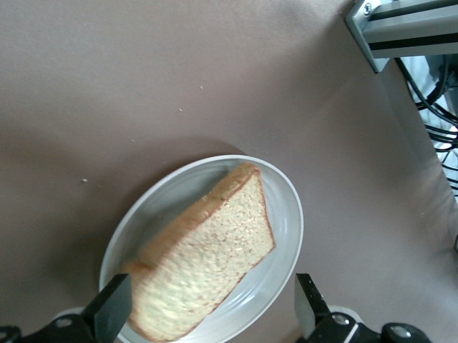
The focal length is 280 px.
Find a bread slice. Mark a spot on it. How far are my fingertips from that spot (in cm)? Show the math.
Where the fingertips would meet: pixel (214, 279), depth ≈ 16.4 cm
Bread slice: pixel (188, 269), depth ≈ 19.9 cm
Ahead = object depth − fingertip depth = 19.9 − 16.4 = 3.5 cm
Right of the fingertips ≈ -2.1 cm
Down from the fingertips ≈ 0.6 cm
Straight-line distance = √(ahead² + right² + down²) = √(3.5² + (-2.1)² + 0.6²) = 4.1 cm
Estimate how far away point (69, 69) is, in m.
0.177
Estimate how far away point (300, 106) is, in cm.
28.4
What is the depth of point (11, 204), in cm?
18.1
